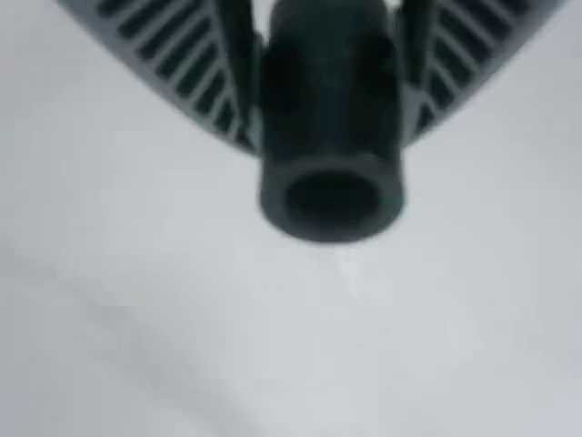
Pixel (285, 277) lies at roughly twenty-one centimetres from the camera.
For pixel (15, 91) versus pixel (77, 224), closer to the camera is pixel (15, 91).
A straight line from pixel (202, 253) to pixel (429, 246) would be eleven centimetres long.
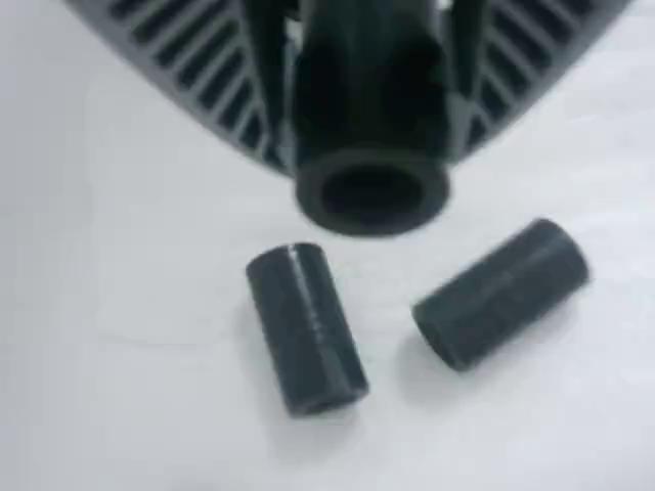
Pixel (384, 63) lies at roughly eight centimetres from the camera.
